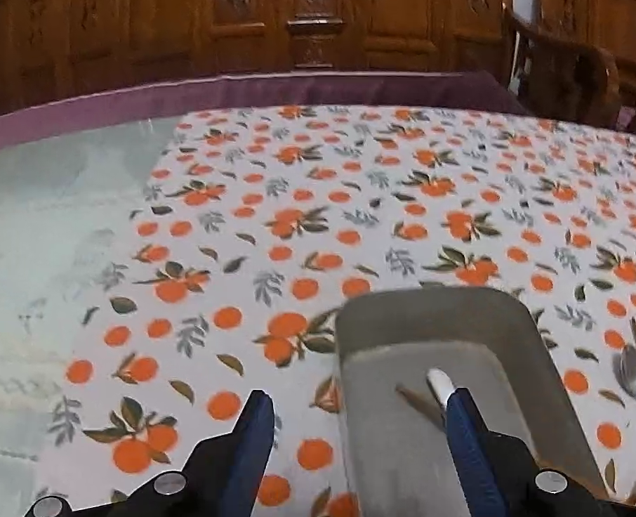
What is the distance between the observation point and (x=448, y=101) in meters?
1.00

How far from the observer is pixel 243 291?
335 millimetres

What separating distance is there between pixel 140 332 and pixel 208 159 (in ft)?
0.88

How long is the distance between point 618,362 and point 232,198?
0.39 meters

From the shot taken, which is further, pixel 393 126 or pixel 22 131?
pixel 22 131

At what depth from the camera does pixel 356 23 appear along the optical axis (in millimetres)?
1124

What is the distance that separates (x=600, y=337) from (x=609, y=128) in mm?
645

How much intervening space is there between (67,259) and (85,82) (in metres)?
1.09

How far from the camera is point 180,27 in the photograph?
3.652 ft

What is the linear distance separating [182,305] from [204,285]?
0.03 m

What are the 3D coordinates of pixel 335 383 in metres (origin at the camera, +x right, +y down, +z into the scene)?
(0.011, 0.080, 0.270)

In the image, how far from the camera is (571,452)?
187mm

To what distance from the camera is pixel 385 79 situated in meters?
1.09

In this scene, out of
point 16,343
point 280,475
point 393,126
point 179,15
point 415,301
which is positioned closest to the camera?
point 280,475

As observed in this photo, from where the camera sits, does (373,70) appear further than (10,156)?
Yes

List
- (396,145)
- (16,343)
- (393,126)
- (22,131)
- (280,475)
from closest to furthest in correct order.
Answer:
(280,475)
(16,343)
(396,145)
(393,126)
(22,131)

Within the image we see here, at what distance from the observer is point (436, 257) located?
0.37m

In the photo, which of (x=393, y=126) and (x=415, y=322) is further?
(x=393, y=126)

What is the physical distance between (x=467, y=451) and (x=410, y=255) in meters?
0.28

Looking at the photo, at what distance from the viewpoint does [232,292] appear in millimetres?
335

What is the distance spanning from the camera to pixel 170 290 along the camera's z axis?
33.6 centimetres

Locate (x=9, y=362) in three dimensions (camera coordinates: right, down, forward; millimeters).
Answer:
(-261, 79, 286)

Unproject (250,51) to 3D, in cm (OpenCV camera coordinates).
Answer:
(-20.8, -60.5, 115.3)
